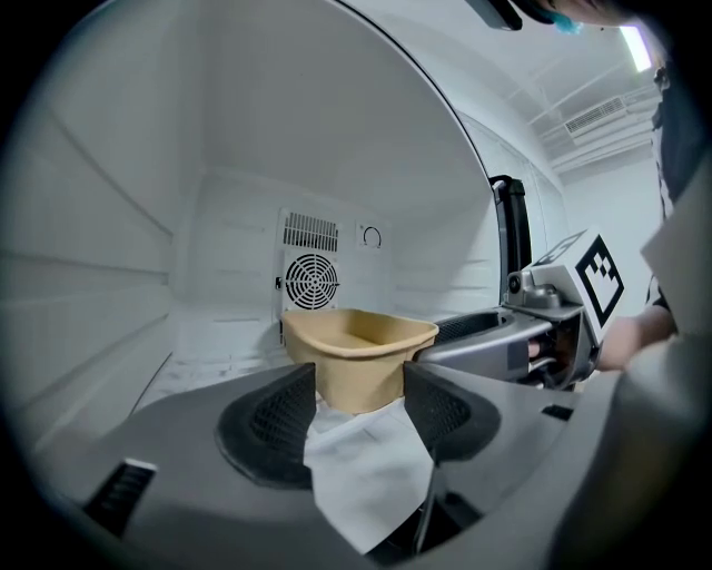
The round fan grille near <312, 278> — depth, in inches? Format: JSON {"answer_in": 9.2}
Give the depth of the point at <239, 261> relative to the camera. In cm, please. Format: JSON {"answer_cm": 17.9}
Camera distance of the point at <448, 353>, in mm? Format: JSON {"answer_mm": 93}
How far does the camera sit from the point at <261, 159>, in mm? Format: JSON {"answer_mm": 147}
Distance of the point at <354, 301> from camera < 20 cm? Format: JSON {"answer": false}
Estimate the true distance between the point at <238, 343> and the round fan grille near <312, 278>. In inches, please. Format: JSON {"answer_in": 5.1}
